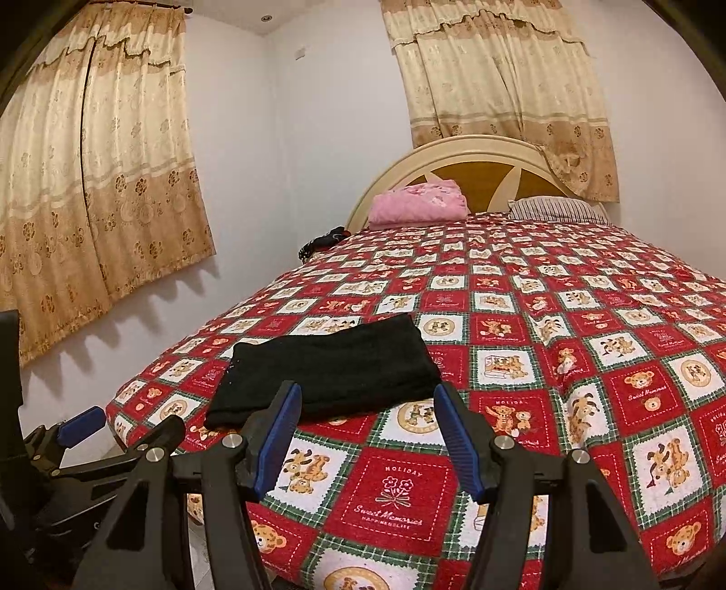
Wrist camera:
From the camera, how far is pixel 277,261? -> Depth: 82.8 in.
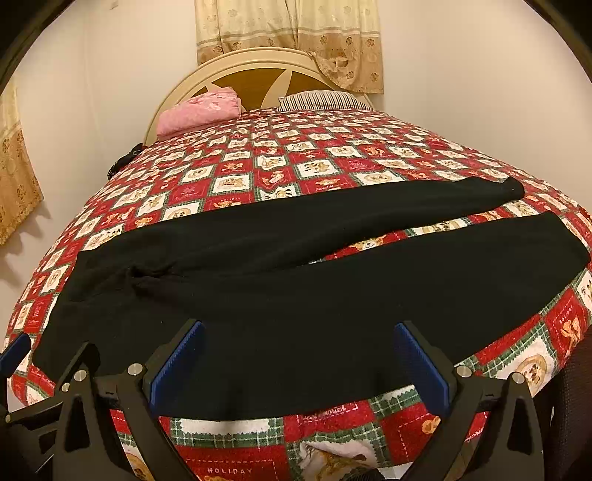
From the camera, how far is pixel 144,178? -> Depth: 25.3 in.
